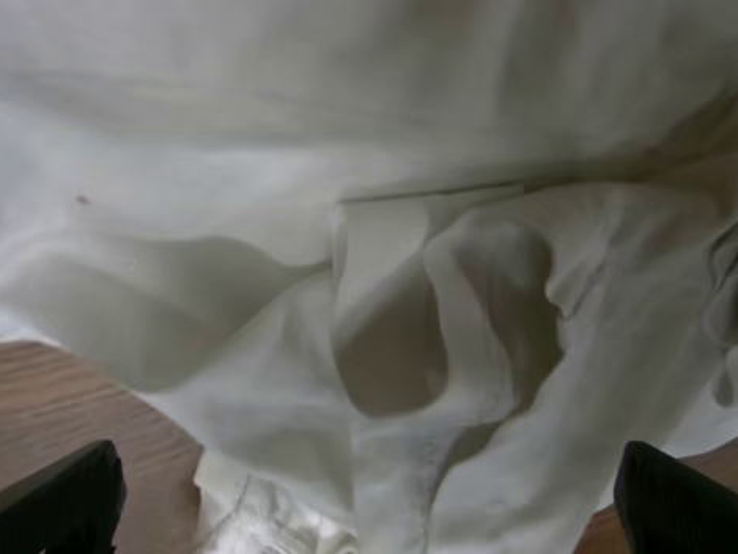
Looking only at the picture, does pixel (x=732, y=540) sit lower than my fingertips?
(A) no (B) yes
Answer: B
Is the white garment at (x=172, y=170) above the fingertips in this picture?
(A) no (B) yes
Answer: B
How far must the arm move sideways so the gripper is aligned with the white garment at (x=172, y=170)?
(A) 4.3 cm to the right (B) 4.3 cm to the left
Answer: B
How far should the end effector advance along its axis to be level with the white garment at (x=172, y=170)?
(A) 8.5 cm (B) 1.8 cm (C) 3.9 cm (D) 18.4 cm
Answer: C
